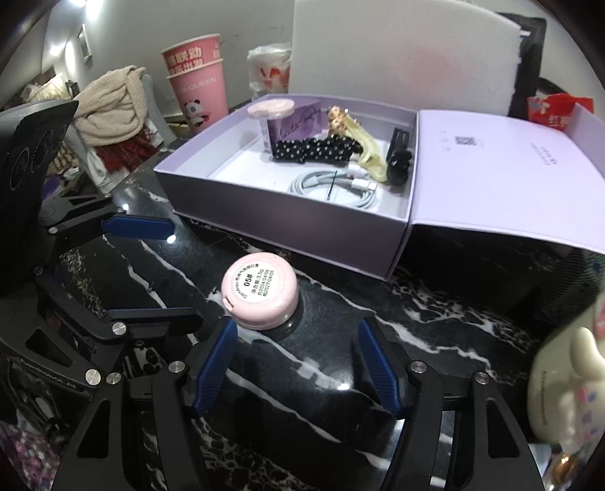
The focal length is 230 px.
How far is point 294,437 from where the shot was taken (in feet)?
0.34

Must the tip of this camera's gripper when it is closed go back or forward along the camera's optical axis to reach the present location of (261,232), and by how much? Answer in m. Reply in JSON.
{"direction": "forward", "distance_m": 0.050}

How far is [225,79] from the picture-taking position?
0.58 m

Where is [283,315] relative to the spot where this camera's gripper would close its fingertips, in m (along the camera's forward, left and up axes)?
(0.006, 0.010, 0.002)

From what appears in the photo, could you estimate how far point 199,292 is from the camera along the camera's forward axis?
163 millimetres

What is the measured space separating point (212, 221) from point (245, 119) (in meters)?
0.17

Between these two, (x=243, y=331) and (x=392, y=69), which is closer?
(x=243, y=331)

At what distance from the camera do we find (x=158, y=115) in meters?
0.70

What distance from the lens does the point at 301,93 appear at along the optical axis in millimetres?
318

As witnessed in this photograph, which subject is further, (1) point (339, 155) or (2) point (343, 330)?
(1) point (339, 155)

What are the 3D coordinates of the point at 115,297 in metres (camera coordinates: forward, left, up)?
(0.165, 0.170, -0.036)

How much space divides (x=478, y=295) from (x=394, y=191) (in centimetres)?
12.4

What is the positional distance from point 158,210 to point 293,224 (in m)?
0.18

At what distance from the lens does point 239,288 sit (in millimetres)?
137

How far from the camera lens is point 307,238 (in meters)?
0.16

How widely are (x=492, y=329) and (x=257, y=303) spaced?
16.9cm

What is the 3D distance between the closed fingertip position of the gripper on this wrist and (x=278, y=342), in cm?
2.3

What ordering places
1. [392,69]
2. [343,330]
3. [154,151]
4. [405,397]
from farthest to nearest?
[154,151], [392,69], [343,330], [405,397]

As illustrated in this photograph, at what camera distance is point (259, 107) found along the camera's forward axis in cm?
22.4

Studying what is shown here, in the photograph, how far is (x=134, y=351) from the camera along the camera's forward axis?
0.14 meters

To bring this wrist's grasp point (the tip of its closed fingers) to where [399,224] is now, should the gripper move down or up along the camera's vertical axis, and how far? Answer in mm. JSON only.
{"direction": "up", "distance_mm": 54}

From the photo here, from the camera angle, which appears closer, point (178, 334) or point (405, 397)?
point (405, 397)

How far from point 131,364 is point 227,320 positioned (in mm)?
105

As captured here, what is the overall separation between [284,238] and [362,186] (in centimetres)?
8.7

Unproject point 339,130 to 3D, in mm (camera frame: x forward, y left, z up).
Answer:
(240, -48, 148)

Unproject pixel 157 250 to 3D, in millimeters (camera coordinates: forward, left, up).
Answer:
(194, 135, 7)

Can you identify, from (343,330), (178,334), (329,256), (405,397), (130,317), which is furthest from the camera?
(329,256)
